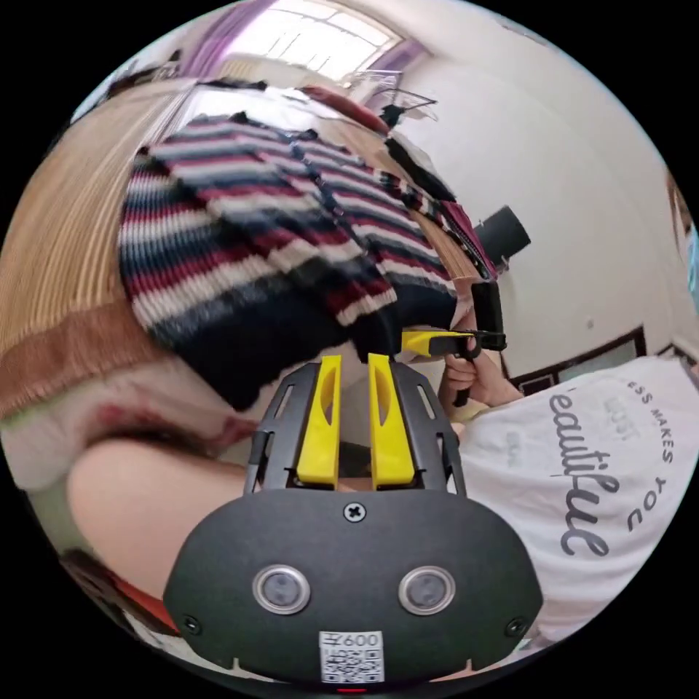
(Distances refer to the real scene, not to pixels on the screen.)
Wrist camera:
<question>Find the distance between pixel <231, 187> and pixel <333, 232>.</question>
<answer>19.2 cm</answer>
<question>If you measured from the camera, would pixel <416, 320> or pixel <231, 187> be closer?</question>
<answer>pixel <231, 187></answer>
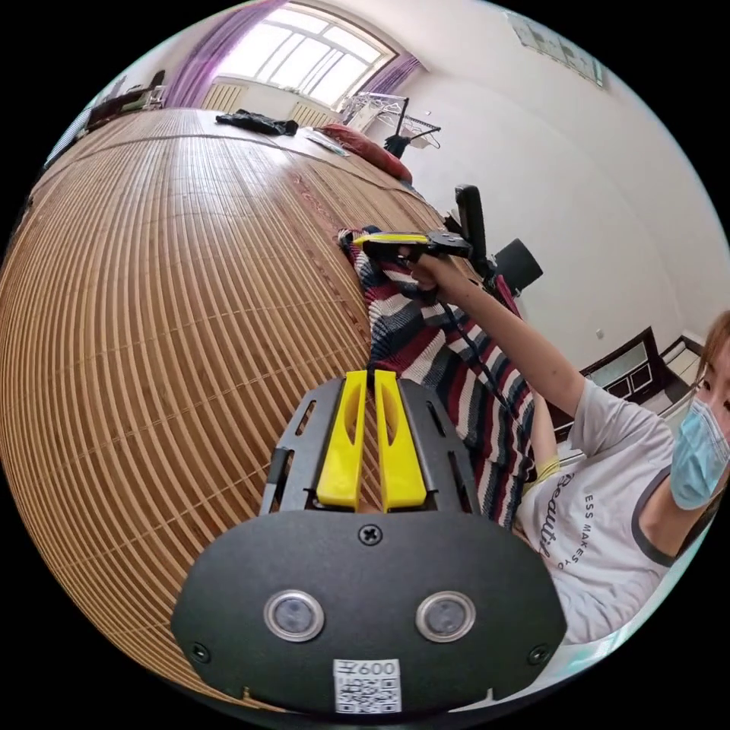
<question>Find the distance between pixel <468, 394> and pixel <389, 241>.</question>
<answer>43.3 cm</answer>
<question>If you measured from the camera, would pixel <464, 321> or pixel <437, 261> be closer?</question>
<answer>pixel <437, 261></answer>
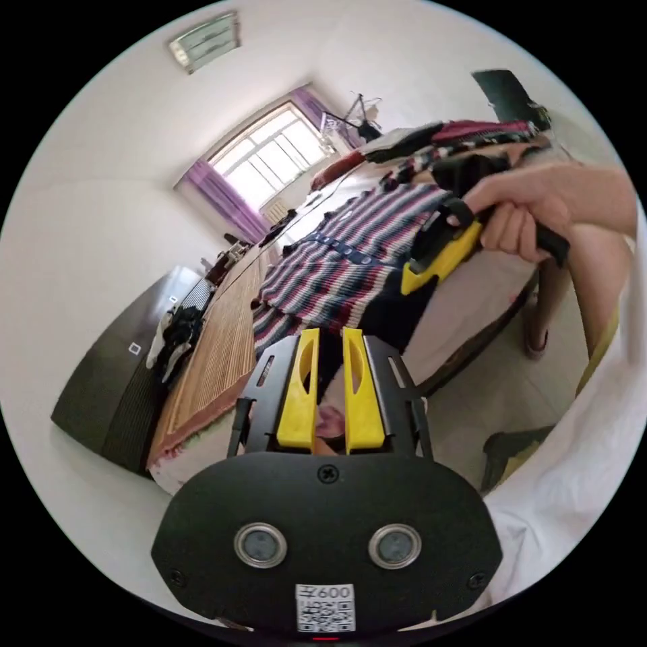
<question>Find the distance between pixel <282, 166> and pixel <341, 315>.</question>
<answer>597.3 cm</answer>
<question>If you measured from the camera, would pixel <468, 269> or pixel <215, 275> be closer?</question>
<answer>pixel <468, 269></answer>
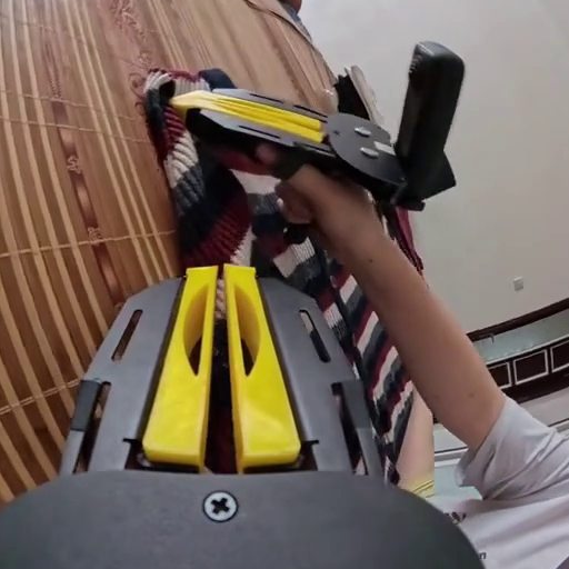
<question>Find the distance between pixel <63, 365> and pixel <70, 375>.</question>
<answer>0.8 cm</answer>
<question>If you measured from the camera, would pixel <368, 326> or pixel <63, 365> be closer?</question>
<answer>pixel <63, 365></answer>
